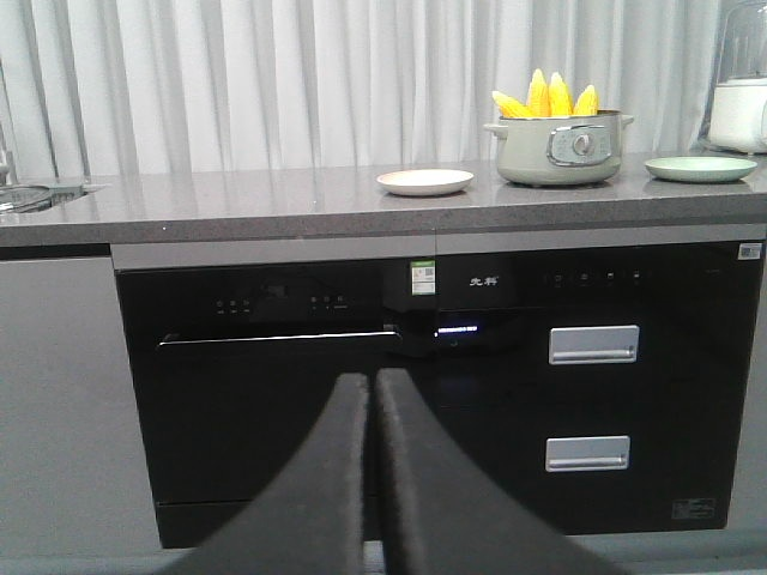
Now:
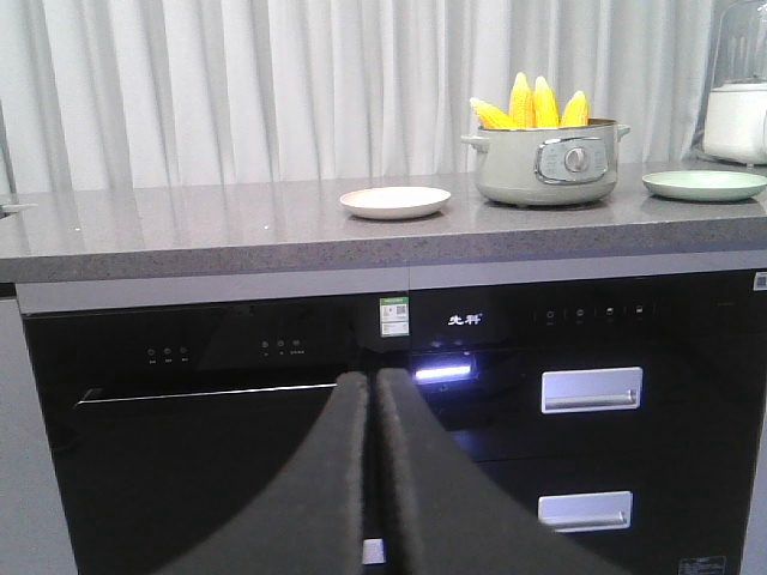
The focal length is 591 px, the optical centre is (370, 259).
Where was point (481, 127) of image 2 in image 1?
[501, 117]
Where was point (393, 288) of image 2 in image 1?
[423, 253]
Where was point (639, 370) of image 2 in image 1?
[636, 328]
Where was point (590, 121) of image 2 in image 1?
[598, 112]
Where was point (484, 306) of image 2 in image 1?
[501, 269]
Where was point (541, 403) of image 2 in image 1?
[548, 355]
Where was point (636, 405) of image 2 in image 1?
[634, 359]
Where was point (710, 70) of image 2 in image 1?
[716, 66]
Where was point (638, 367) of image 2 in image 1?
[635, 325]
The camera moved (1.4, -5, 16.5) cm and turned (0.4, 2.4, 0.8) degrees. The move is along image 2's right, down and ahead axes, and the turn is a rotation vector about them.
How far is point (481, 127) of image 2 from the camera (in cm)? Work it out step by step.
Same point in image 1: (501, 117)
Lens distortion: small
With the camera's turn undone = (501, 117) rotated by (-0.4, -2.4, -0.8) degrees = (473, 121)
Shift in x = 473 - 481 = -8 px, too small to triangulate
Depth by eye ~ 108.1 cm
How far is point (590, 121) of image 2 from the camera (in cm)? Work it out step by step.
Same point in image 1: (598, 112)
Lens distortion: small
With the camera's turn undone = (598, 112) rotated by (-0.4, -2.4, -0.8) degrees = (568, 116)
Shift in x = 568 - 590 = -22 px
Pixels from centre = 568 - 370 = 198 px
Depth = (focal length * move right - pixels from centre * move ahead) / shift = (591 * 1.4 - 198 * 16.5) / (-22) = (827.4 - 3267) / (-22) = -2439.6 / (-22) = 110.9 cm
